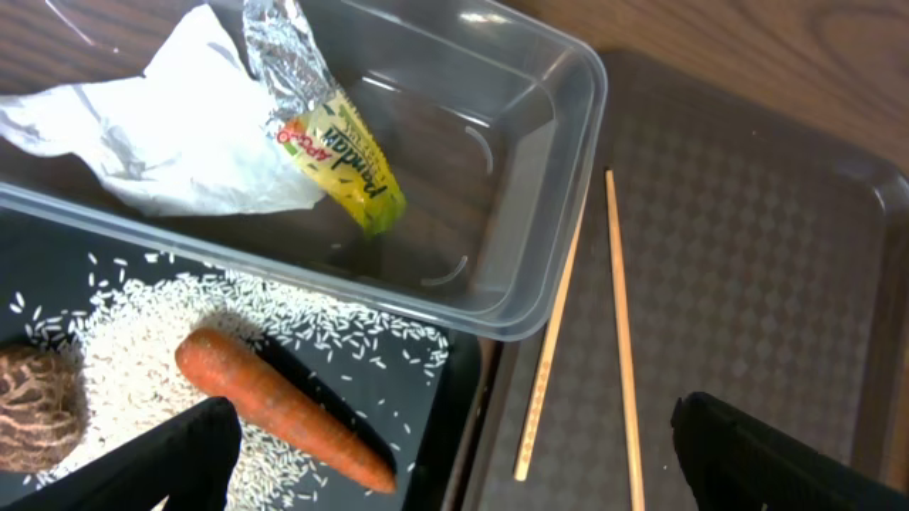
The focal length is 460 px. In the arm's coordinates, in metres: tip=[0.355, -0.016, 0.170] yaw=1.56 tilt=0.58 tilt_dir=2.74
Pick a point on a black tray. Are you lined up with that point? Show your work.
Black tray: pixel (46, 263)
Where the gripper would land: (381, 335)
Error right in the picture ≈ -0.168 m
Error up in the picture ≈ 0.037 m
Picture right, in the arm's axes = (cos(yaw), sin(yaw)) = (cos(1.56), sin(1.56)) = (0.011, 1.000)
Picture up, in the arm's axes = (-sin(yaw), cos(yaw)) = (-1.000, 0.011)
Move = error right · picture right + error up · picture up = -0.168 · (0.011, 1.000) + 0.037 · (-1.000, 0.011) = (-0.039, -0.168) m
Goal = tip + move = (0.355, -0.016) + (-0.039, -0.168) = (0.316, -0.184) m
Length of the move = √((-0.039)² + (-0.168)²) = 0.172 m
Lined up (within 0.02 m)? 0.172 ≥ 0.02, so no
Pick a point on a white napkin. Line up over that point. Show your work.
White napkin: pixel (162, 128)
Where the gripper would land: (381, 335)
Error right in the picture ≈ -0.115 m
Error up in the picture ≈ 0.107 m
Picture right, in the arm's axes = (cos(yaw), sin(yaw)) = (cos(1.56), sin(1.56)) = (0.011, 1.000)
Picture up, in the arm's axes = (-sin(yaw), cos(yaw)) = (-1.000, 0.011)
Move = error right · picture right + error up · picture up = -0.115 · (0.011, 1.000) + 0.107 · (-1.000, 0.011) = (-0.108, -0.114) m
Goal = tip + move = (0.355, -0.016) + (-0.108, -0.114) = (0.247, -0.130) m
Length of the move = √((-0.108)² + (-0.114)²) = 0.157 m
Already lined up (within 0.02 m)? 0.157 ≥ 0.02, so no
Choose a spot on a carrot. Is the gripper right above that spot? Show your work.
Carrot: pixel (222, 368)
Where the gripper would land: (381, 335)
Error right in the picture ≈ -0.078 m
Error up in the picture ≈ -0.012 m
Picture right, in the arm's axes = (cos(yaw), sin(yaw)) = (cos(1.56), sin(1.56)) = (0.011, 1.000)
Picture up, in the arm's axes = (-sin(yaw), cos(yaw)) = (-1.000, 0.011)
Move = error right · picture right + error up · picture up = -0.078 · (0.011, 1.000) + (-0.012) · (-1.000, 0.011) = (0.011, -0.078) m
Goal = tip + move = (0.355, -0.016) + (0.011, -0.078) = (0.366, -0.094) m
Length of the move = √(0.011² + (-0.078)²) = 0.079 m
Lined up (within 0.02 m)? 0.079 ≥ 0.02, so no
